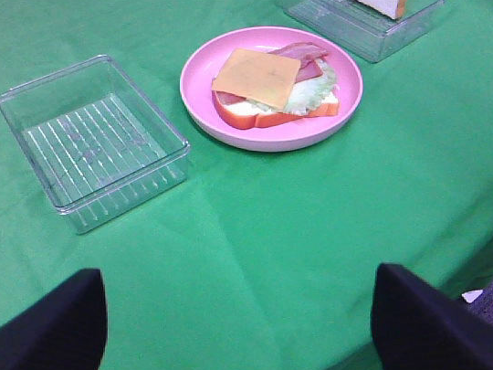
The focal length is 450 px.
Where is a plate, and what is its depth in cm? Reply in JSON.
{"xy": [297, 134], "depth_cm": 49.6}
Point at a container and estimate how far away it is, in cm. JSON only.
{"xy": [104, 153], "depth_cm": 49.4}
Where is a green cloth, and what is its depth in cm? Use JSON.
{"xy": [237, 276], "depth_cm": 39.5}
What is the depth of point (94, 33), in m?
0.650
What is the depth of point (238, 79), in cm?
52.2
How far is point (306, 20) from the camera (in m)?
0.647
